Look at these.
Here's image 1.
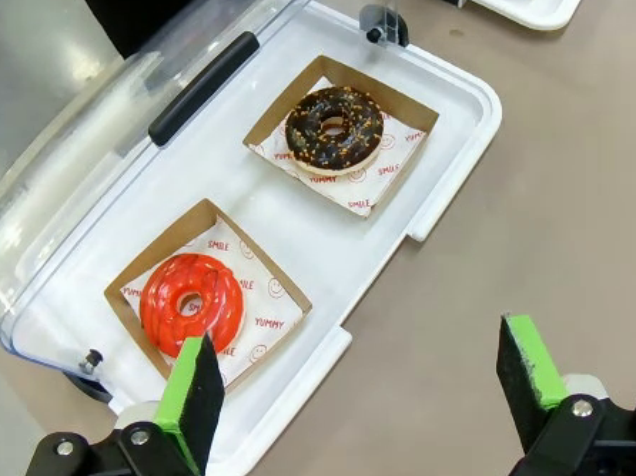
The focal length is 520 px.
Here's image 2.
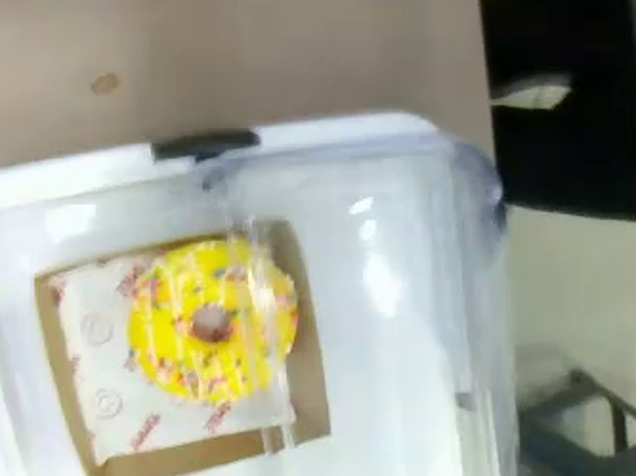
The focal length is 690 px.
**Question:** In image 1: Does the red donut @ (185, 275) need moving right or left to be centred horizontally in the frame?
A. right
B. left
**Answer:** A

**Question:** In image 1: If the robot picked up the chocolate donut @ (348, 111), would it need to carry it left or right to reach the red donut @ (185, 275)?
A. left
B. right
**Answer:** A

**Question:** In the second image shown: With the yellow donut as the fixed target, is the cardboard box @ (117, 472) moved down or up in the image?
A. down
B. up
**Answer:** B

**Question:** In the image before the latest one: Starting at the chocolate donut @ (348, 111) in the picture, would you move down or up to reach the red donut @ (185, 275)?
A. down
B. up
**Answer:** A

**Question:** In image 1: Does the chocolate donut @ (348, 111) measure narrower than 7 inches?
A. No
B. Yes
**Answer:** B

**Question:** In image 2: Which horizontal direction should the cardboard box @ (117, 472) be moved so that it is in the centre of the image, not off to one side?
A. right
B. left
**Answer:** A

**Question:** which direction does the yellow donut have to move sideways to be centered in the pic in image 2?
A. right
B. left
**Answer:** A

